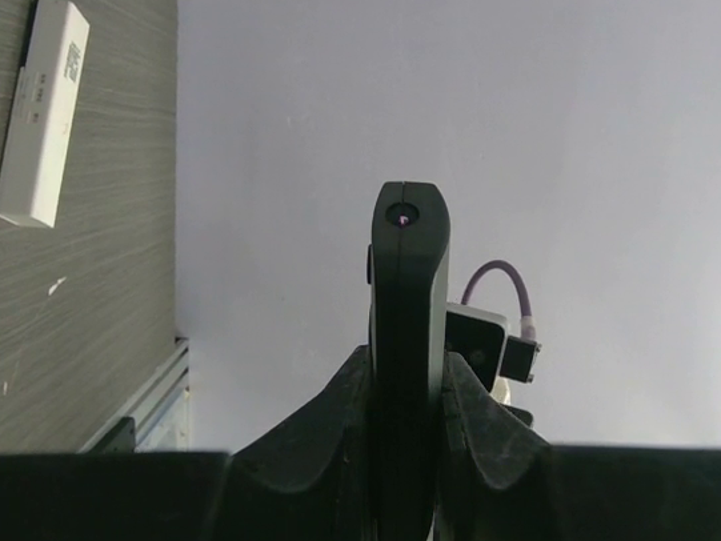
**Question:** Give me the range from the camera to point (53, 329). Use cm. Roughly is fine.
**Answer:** 46cm

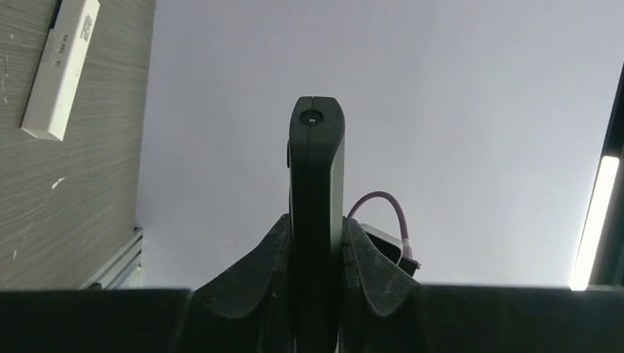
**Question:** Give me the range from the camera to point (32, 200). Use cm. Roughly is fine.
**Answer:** 40cm

